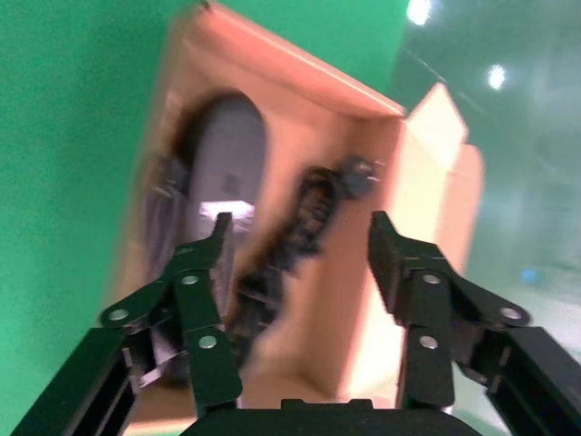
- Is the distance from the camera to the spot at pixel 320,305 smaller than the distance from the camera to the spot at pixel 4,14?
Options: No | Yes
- No
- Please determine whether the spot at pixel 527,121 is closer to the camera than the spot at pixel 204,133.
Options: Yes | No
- No
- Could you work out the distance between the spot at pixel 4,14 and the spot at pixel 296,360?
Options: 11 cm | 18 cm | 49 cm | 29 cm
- 29 cm
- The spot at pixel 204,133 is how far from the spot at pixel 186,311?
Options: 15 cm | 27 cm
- 15 cm
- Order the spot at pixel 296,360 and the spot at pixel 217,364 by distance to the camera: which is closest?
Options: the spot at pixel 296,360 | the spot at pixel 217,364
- the spot at pixel 217,364
